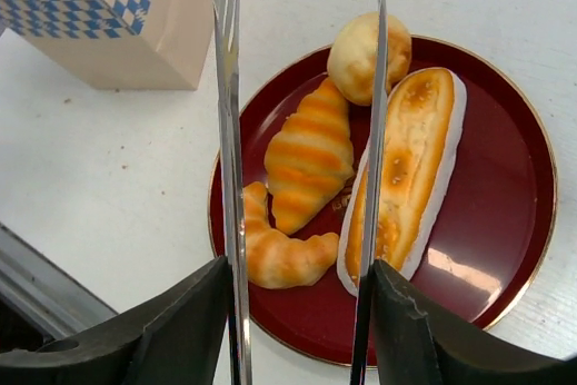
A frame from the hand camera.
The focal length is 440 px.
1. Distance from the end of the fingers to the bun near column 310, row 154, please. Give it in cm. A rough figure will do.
Distance is 24 centimetres.
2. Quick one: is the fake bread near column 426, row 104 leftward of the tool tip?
no
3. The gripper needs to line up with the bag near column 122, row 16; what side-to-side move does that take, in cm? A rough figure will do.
Roughly 16 centimetres left.
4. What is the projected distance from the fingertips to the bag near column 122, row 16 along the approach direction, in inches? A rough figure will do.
That'd be 12 inches.
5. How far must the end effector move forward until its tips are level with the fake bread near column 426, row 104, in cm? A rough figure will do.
22 centimetres from the fingertips.
